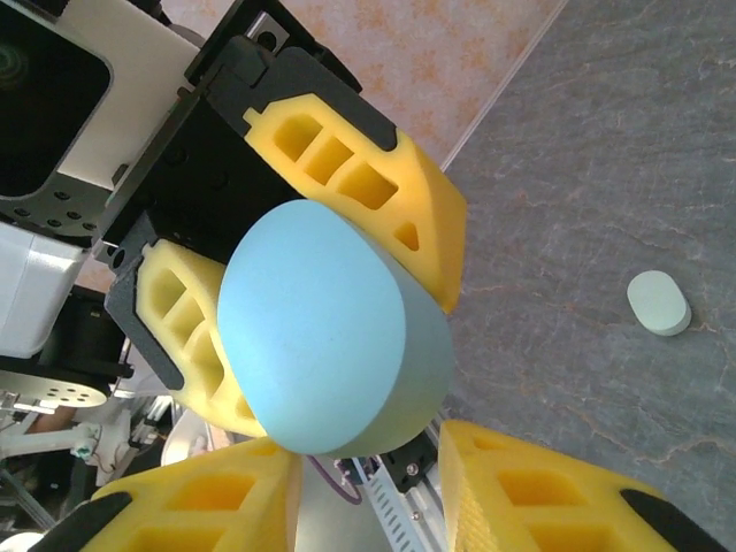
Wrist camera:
Subtracting the depth of the blue case at (322,327) from that of the surface at (628,86) gives 18.1 inches.
Subtracting the depth of the surface at (380,215) from that of the surface at (144,45) gives 0.9 inches.
Subtracting the depth of the surface at (400,384) from that of the surface at (151,438) gives 46.5 inches.
Subtracting the depth of the surface at (683,269) from that of the surface at (625,36) gives 6.3 inches.
Between the surface at (380,215) and the blue case at (322,327), the distance is 1.2 inches.
